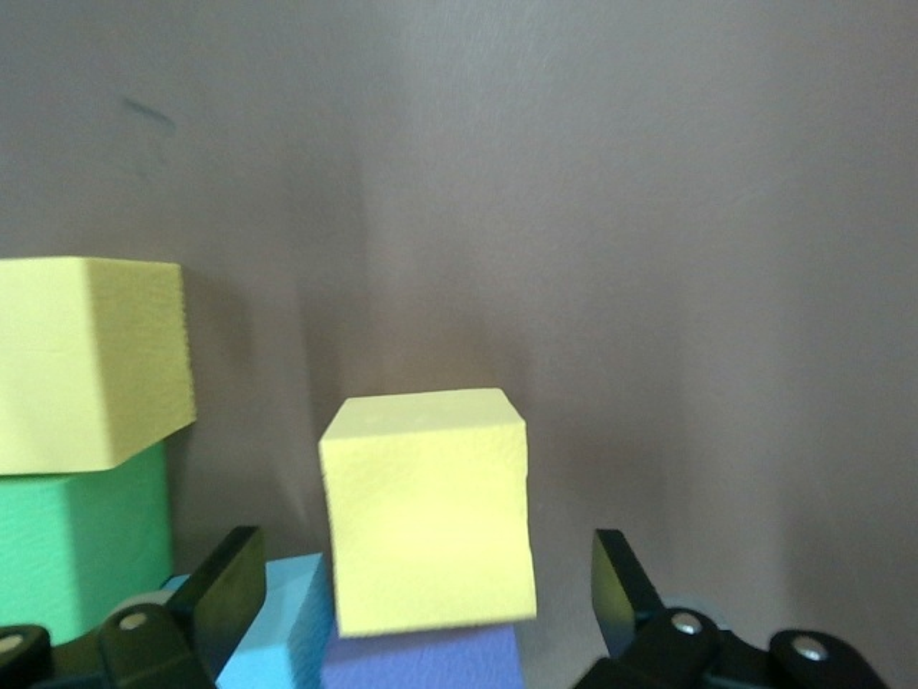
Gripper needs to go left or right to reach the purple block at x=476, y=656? right
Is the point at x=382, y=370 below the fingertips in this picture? no
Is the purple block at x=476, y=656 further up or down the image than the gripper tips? down
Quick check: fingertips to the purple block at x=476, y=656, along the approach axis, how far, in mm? ~6 mm
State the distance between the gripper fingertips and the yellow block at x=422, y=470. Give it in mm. ~30 mm
